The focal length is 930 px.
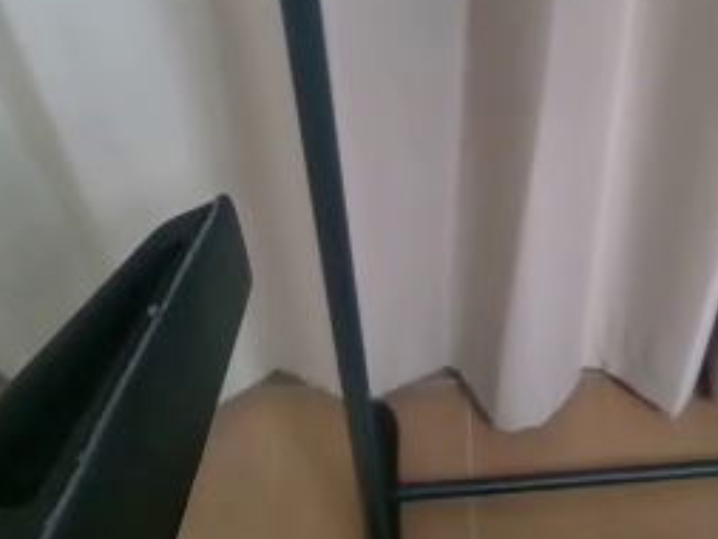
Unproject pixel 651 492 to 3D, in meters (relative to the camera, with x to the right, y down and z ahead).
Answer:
(0.323, 0.246, 1.000)

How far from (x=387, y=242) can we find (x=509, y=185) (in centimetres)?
16.3

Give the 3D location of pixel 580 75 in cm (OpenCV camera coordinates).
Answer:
(18.5, -16.4, 76.2)

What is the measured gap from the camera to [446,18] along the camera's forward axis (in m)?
0.78

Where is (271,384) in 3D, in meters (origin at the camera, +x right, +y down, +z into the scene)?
(-0.101, 0.138, 1.174)

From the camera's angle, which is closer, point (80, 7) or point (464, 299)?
point (80, 7)

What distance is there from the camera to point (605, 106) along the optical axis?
2.727 ft

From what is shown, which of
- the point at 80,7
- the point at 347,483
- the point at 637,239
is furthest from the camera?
the point at 347,483

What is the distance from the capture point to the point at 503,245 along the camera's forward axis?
879mm

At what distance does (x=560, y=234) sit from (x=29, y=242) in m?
0.52

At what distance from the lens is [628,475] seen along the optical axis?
1.01 meters

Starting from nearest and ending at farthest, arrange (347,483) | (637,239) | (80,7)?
(80,7) → (637,239) → (347,483)

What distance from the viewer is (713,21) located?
2.388 feet

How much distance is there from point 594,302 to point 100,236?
0.50 metres

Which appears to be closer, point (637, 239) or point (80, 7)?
point (80, 7)

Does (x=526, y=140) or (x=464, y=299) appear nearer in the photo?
(x=526, y=140)

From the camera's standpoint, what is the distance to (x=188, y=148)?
0.90 m

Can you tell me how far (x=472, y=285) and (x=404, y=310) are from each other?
8.9cm

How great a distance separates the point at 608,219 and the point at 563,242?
0.07m

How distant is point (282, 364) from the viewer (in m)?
1.14

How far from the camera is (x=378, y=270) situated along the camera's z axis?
0.96 meters

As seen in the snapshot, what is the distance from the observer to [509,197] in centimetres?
83.4

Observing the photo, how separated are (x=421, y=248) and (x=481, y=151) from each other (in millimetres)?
153
